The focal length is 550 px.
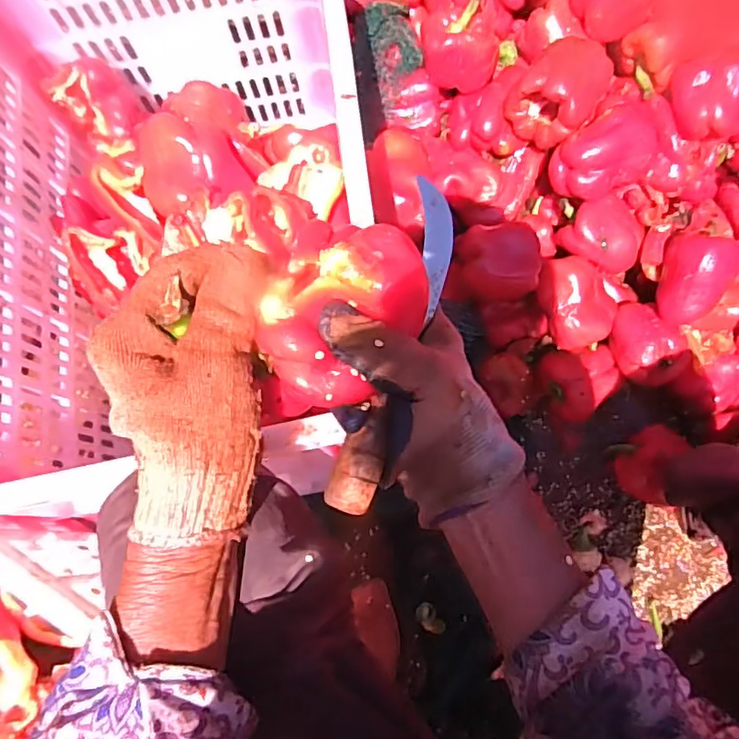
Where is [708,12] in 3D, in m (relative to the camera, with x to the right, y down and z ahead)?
(0.377, -0.395, 0.603)

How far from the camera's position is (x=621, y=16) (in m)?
0.637

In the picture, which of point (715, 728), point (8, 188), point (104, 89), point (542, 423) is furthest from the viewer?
point (542, 423)

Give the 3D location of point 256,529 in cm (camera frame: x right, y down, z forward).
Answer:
(-5.9, 8.6, 29.5)

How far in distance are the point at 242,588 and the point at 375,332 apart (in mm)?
148

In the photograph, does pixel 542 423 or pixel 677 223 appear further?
pixel 542 423

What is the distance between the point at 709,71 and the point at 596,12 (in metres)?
0.151

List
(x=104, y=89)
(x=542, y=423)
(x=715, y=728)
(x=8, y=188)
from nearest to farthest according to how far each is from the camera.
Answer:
(x=715, y=728), (x=8, y=188), (x=104, y=89), (x=542, y=423)

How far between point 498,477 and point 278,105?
0.645 meters

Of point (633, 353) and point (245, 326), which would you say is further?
point (633, 353)

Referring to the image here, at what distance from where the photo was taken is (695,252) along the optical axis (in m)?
0.597

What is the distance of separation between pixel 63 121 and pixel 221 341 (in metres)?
0.598

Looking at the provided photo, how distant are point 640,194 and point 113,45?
0.619 meters

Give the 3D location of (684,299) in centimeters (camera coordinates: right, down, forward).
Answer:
(36.7, -8.1, 61.3)

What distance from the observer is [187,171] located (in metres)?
0.594

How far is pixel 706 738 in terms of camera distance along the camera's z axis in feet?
0.722

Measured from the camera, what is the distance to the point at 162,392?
0.752 feet

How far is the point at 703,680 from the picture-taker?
0.340 m

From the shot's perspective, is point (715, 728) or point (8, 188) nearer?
point (715, 728)

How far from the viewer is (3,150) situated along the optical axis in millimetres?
576

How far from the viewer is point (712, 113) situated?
0.588 meters

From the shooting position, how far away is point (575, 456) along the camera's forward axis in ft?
2.402

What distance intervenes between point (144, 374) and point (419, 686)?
0.528m
